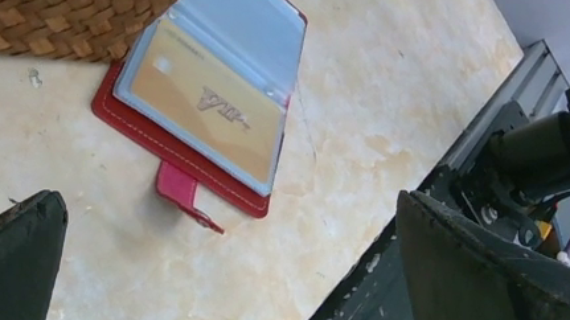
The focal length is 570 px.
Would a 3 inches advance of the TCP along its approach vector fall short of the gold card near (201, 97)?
yes
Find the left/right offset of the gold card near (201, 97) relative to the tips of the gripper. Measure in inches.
left 0.5
